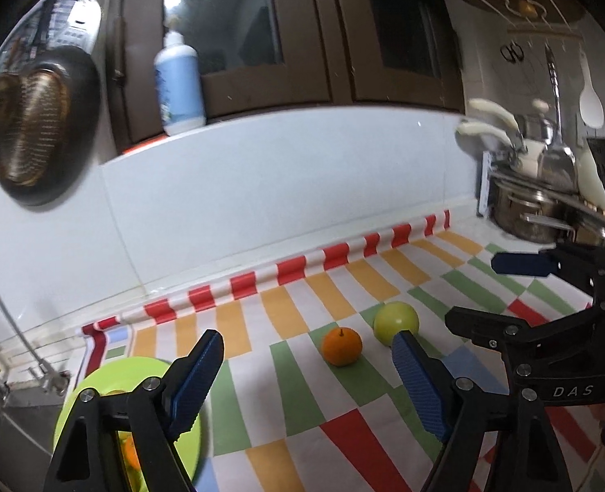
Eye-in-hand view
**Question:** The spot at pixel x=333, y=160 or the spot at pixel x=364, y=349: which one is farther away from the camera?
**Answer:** The spot at pixel x=333, y=160 is deeper.

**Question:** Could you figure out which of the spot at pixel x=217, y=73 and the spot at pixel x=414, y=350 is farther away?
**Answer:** The spot at pixel x=217, y=73, by depth.

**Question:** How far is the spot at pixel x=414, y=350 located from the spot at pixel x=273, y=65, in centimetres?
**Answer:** It comes to 42.7 cm.

